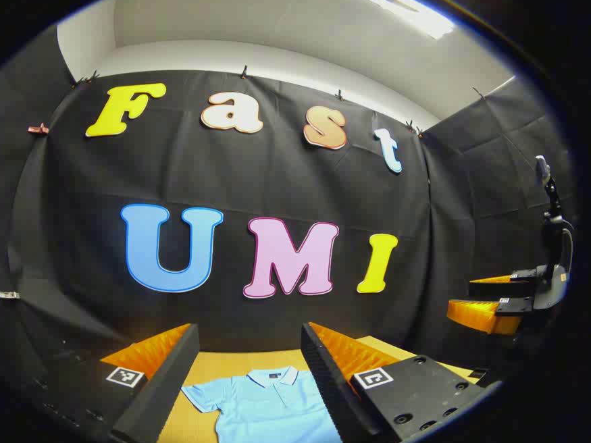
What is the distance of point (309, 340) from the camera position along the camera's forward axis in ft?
0.407

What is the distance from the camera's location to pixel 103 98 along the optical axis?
49.5cm

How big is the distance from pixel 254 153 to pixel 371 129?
2.232 feet

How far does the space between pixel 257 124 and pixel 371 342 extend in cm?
123.6

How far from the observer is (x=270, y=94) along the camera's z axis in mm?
836

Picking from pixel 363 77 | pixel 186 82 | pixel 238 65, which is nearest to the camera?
pixel 186 82

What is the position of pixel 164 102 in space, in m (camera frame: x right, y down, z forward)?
(-0.488, -0.555, 0.627)

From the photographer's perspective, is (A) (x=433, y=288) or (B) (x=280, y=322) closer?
(B) (x=280, y=322)

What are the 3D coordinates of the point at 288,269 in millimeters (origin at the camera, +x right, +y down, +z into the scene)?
(-21, 191, 759)

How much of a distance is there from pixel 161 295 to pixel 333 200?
2.485 ft

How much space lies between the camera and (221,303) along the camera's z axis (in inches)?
25.98

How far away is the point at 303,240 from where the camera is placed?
0.795 meters

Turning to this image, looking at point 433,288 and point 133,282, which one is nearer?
point 133,282

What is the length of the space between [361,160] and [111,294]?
1.190 metres

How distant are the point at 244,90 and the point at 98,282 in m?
1.055

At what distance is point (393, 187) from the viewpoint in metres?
1.015

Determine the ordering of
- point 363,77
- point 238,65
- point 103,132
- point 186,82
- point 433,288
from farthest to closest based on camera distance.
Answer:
point 363,77
point 433,288
point 238,65
point 186,82
point 103,132

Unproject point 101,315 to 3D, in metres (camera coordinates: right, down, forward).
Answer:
(-0.673, 0.387, 0.472)

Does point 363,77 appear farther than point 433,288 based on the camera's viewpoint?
Yes

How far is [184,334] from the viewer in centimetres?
11.2

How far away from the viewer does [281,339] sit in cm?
75.1

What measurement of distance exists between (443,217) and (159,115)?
1463mm

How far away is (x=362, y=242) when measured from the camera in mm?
908
